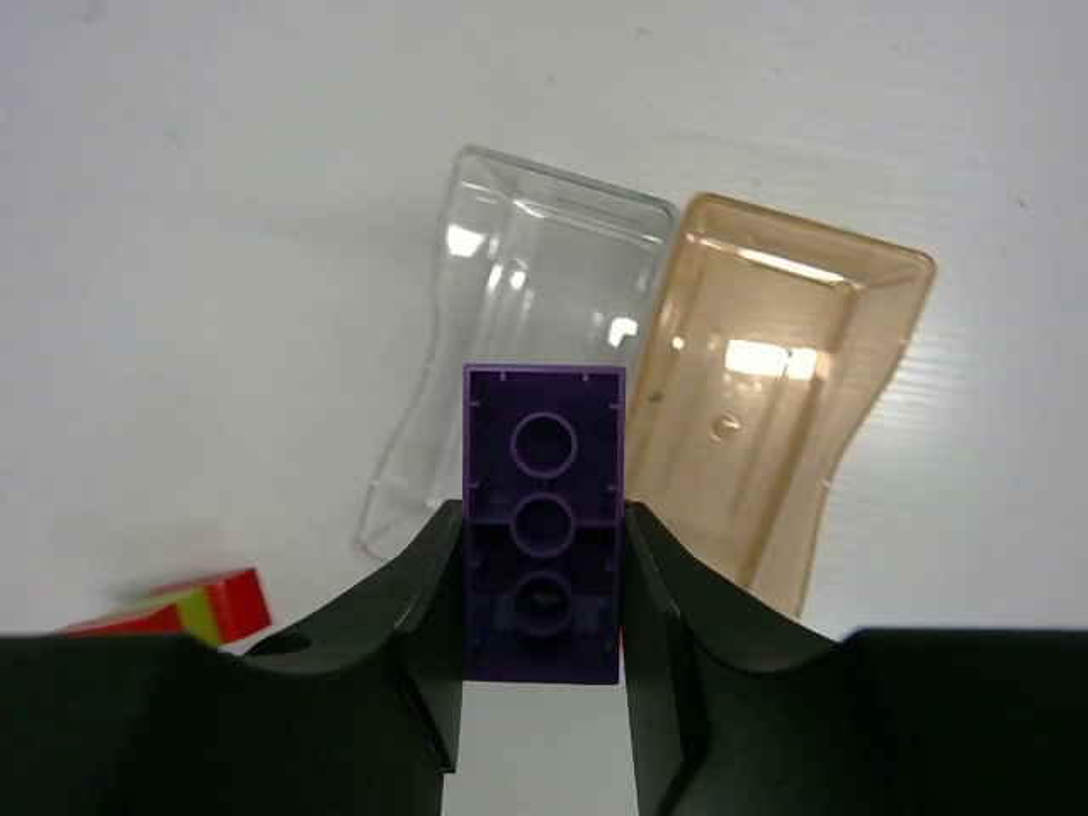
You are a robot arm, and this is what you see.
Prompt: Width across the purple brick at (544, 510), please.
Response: That'd be about 0.030m.

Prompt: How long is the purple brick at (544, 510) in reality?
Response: It's 0.061m long.

